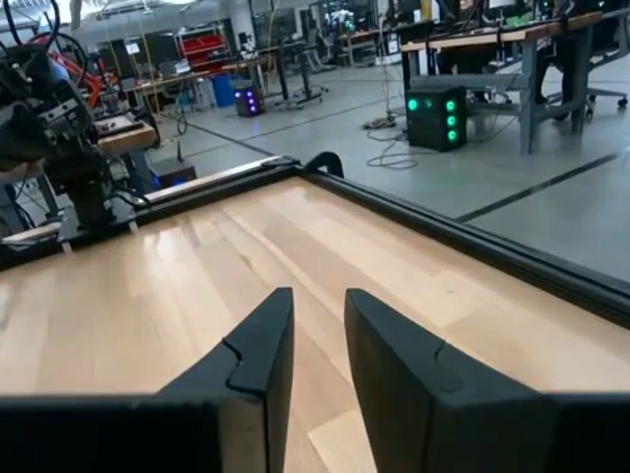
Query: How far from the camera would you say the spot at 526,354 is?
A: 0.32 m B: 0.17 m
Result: A
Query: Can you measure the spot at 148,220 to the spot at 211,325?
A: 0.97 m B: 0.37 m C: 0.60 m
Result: B
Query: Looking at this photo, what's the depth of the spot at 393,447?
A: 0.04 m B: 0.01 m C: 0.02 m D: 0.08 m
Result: D
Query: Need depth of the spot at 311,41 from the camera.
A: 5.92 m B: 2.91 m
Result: A
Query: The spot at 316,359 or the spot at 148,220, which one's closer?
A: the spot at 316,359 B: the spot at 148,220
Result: A
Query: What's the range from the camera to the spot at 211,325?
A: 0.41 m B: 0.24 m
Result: A
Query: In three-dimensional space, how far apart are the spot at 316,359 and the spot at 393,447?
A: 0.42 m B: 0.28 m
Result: B
